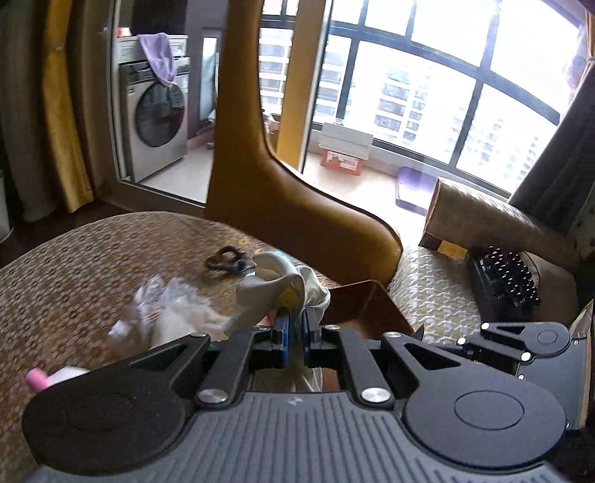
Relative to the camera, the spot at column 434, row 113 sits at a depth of 1.9m.
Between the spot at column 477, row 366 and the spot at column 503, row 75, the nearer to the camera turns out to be the spot at column 477, row 366.
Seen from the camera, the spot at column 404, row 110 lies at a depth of 2.0m.
